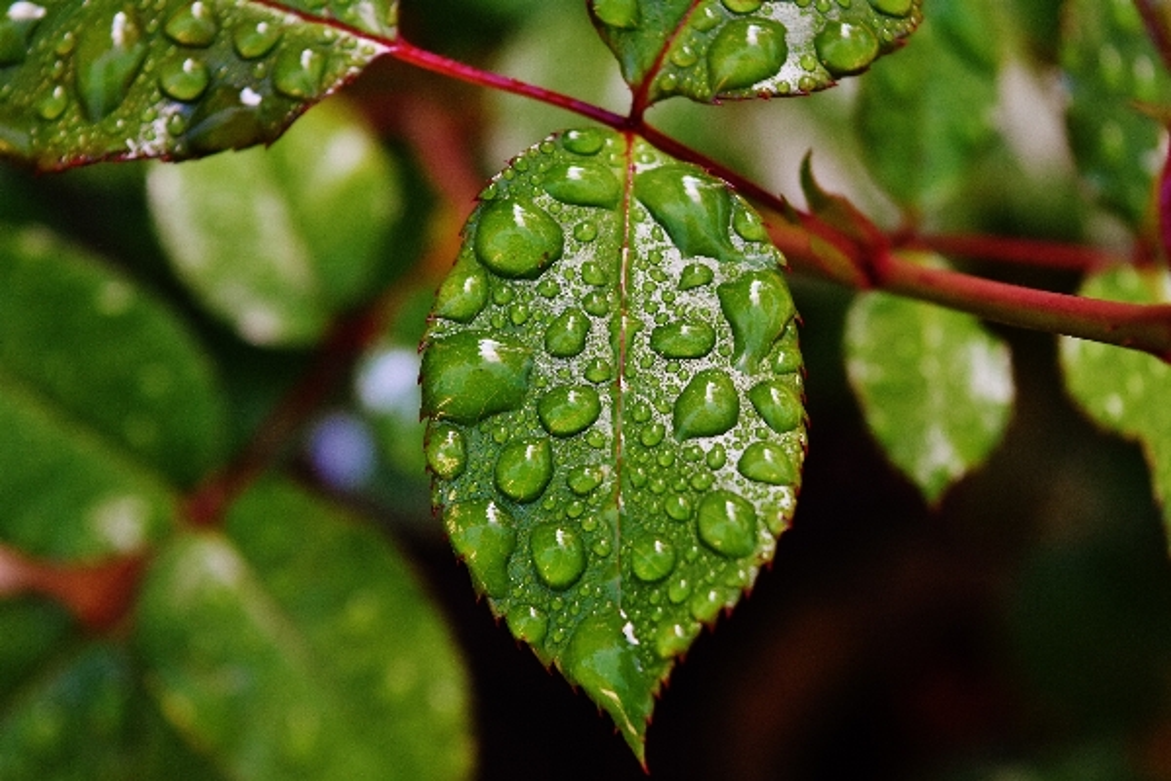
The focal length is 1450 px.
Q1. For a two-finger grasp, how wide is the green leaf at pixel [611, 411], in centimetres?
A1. It's about 2.4 cm across.

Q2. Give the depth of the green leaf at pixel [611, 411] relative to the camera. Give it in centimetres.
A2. 9.3 cm from the camera.

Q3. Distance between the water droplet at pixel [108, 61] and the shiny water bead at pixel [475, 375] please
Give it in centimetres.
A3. About 3.3 cm.

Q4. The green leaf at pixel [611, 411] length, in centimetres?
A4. 4.0 cm end to end.

